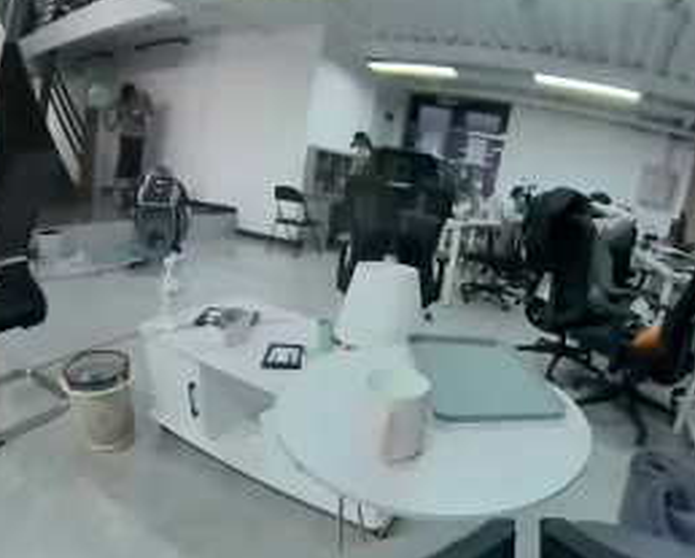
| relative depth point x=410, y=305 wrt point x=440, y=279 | -1.44 meters. |
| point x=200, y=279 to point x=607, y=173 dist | 4.60 meters. |
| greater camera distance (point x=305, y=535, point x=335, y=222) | Point x=335, y=222. |
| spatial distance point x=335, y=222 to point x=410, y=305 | 4.36 meters. |
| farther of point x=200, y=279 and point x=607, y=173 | Point x=607, y=173. |
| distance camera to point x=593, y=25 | 3.07 meters. |
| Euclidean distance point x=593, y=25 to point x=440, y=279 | 3.02 meters. |
